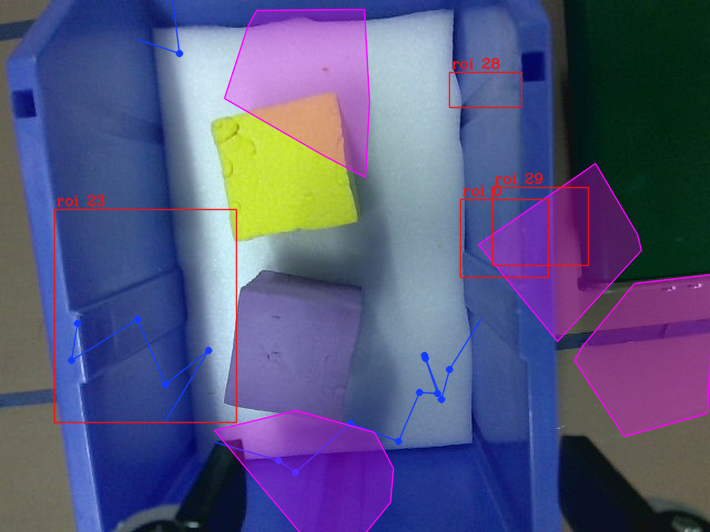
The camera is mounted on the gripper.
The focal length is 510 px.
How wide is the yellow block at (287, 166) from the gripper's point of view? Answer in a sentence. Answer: I'd estimate 55 millimeters.
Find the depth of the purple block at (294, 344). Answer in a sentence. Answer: That's 245 millimeters.
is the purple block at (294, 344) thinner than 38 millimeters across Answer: no
